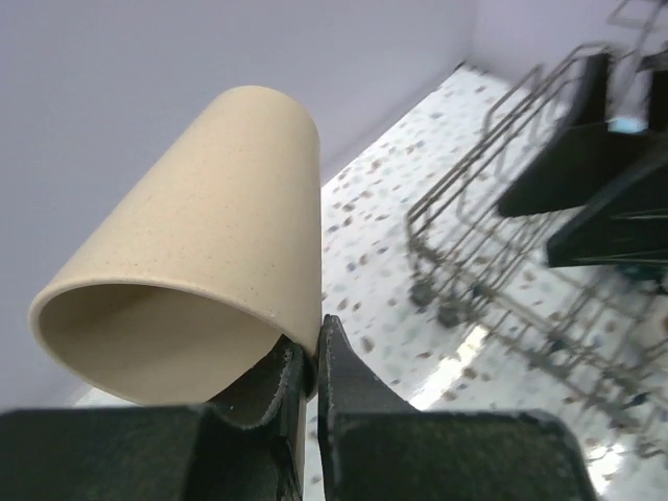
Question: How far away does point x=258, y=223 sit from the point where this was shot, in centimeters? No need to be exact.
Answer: 12 centimeters.

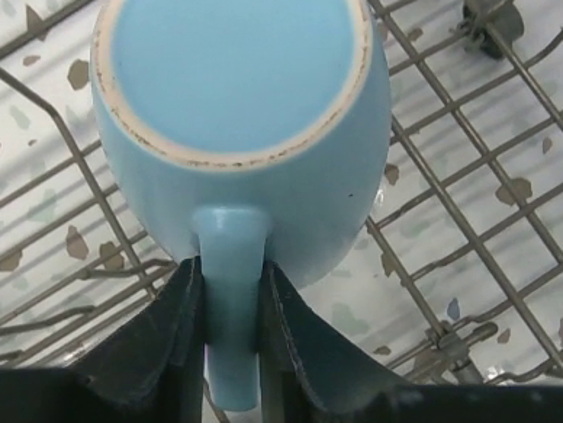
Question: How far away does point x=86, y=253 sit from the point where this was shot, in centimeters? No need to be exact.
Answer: 32 centimeters.

